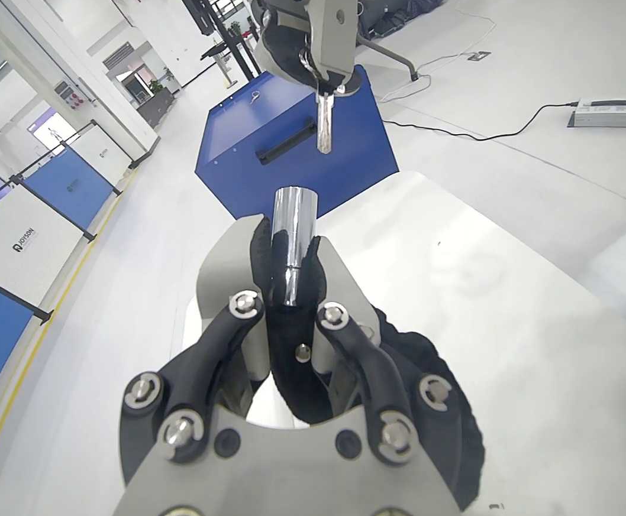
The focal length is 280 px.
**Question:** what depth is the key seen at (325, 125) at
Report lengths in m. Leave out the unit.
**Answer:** 0.142

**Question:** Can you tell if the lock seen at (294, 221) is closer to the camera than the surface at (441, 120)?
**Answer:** yep

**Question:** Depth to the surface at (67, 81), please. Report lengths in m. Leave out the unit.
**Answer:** 4.281

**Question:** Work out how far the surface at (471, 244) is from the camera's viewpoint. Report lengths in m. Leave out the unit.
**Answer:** 0.427

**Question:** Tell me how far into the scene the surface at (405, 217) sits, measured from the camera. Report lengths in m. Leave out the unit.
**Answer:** 0.522

